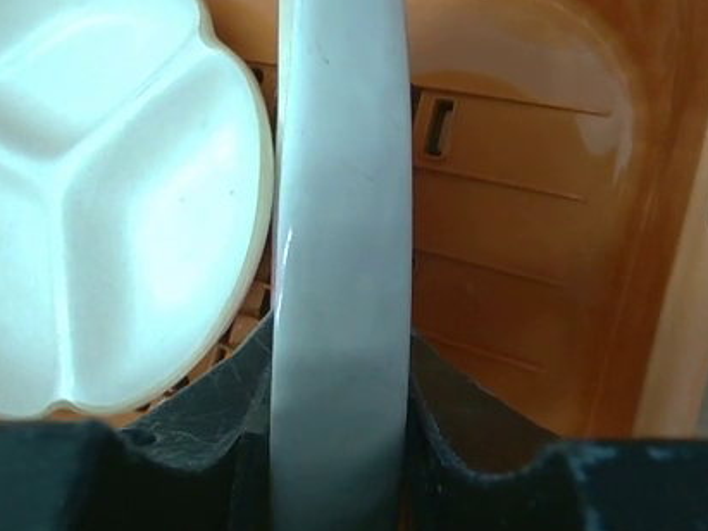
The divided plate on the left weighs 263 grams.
Question: depth from camera for pixel [347, 457]
Answer: The range from the camera to pixel [347, 457] is 8.3 centimetres.

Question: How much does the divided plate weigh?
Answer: 263 grams

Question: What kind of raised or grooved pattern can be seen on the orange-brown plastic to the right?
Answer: Roughly parallel straight lines

Question: How far back from the lens is the point at [338, 154]?
Answer: The distance from the camera to the point at [338, 154] is 8.1 centimetres.

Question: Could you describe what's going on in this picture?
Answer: A dark gripper is holding a smooth, pale grey-white object upright in the middle of the view. Behind it is a glossy orange-brown plastic surface with slots and ridges, and a whitish plate with separate sections sits on the left.

